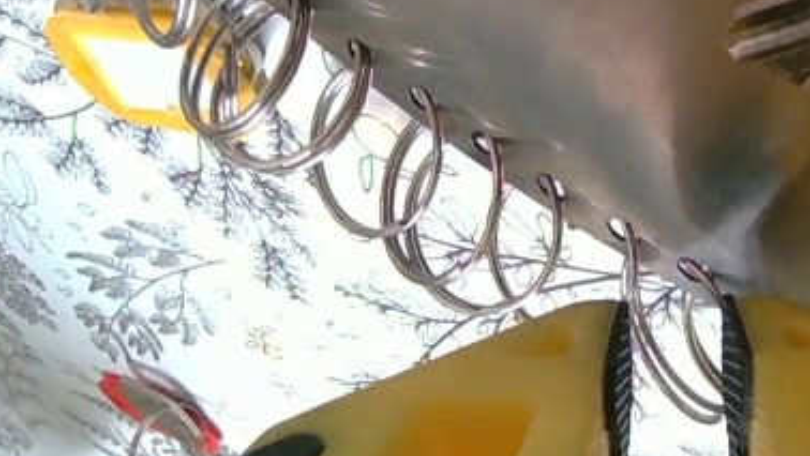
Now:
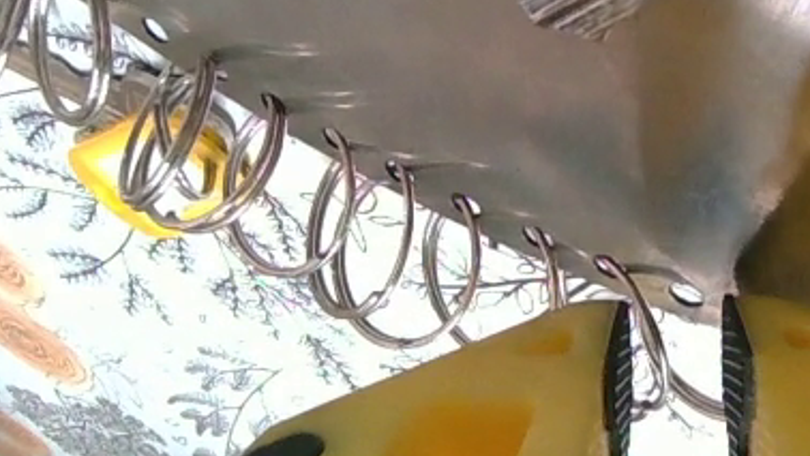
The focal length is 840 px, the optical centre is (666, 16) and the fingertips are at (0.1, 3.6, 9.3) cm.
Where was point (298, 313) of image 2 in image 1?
[263, 222]
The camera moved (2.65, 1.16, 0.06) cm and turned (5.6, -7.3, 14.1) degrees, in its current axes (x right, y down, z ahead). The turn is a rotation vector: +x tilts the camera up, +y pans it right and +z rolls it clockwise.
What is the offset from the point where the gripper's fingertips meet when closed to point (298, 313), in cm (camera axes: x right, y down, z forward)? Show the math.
In image 1: (263, 222)
Lens distortion: small
Without the rotation = (263, 222) rotated by (-5.6, 7.3, -14.1) degrees = (446, 378)
Parallax in x = 446 - 298 = 148 px
Pixels from centre = 446 - 666 = -220 px
Depth = (focal length * move right - pixels from centre * move ahead) / parallax = (840 * 2.65 - (-220) * 0.06) / 148 = (2226 - (-13.2)) / 148 = 2239.2 / 148 = 15.1 cm
Right of the camera = (x - centre x) * depth / focal length = (298 - 666) * 15.1 / 840 = -6.6 cm
Down from the camera = (y - centre y) * depth / focal length = (313 - 16) * 15.1 / 840 = 5.3 cm
From the fingertips = (right, down, depth) - fingertips = (-6.6, 5.3, 15.1) - (0.1, 3.6, 9.3) = (-6.7, 1.7, 5.8) cm
If I closed now, would that point be between the fingertips? no
